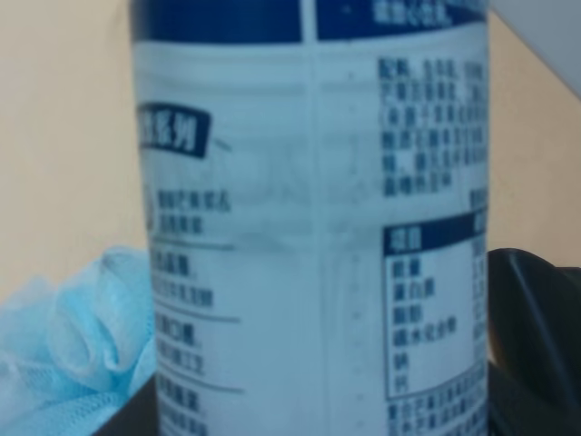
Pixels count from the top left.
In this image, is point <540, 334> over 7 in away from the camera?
yes
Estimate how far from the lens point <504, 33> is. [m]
0.457 m
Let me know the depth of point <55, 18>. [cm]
39.5 cm
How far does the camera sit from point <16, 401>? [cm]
19.0 cm
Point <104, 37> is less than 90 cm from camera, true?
yes
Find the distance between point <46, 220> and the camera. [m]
0.328 m
